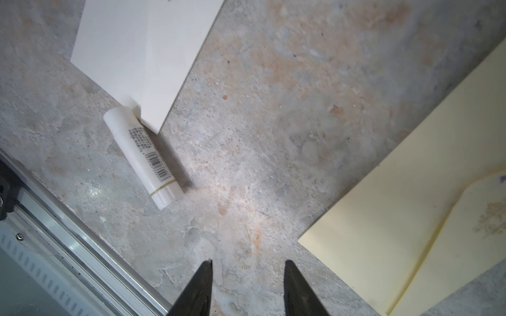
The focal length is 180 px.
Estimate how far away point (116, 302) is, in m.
0.226
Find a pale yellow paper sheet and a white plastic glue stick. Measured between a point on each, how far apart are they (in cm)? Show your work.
Pale yellow paper sheet: at (383, 218), depth ≈ 13.8 cm
White plastic glue stick: at (142, 153), depth ≈ 15.1 cm
Difference in the image plane ≈ 20.2 cm
Depth difference = 15.1 - 13.8 = 1.3 cm
Distance = √(difference in the image plane² + depth difference²) = √(20.2² + 1.3²) = 20.2 cm
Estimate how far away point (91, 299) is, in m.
0.231
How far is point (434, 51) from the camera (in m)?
0.114
